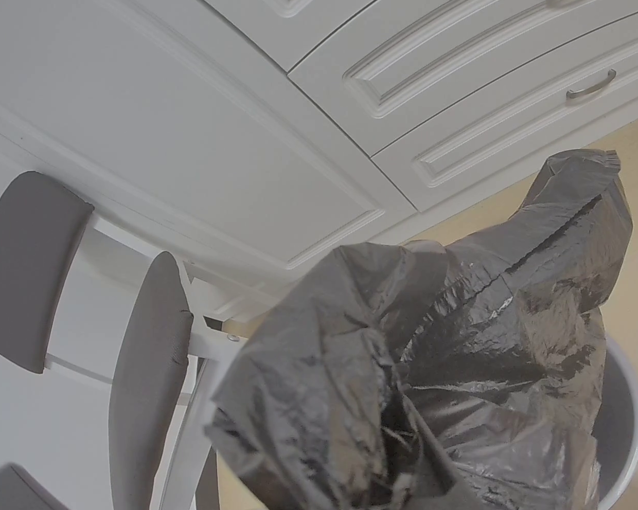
Is the point at (385, 14) more in the foreground than the point at (275, 134)?
yes
Looking at this photo, what's the depth of the point at (197, 399)?
roughly 26 cm
How far is the point at (455, 151) away from the point at (310, 122)?
roughly 25 cm
What depth does the camera see the point at (455, 151) at?
roughly 40 cm
Distance of the point at (467, 221) from the lens?
roughly 52 cm
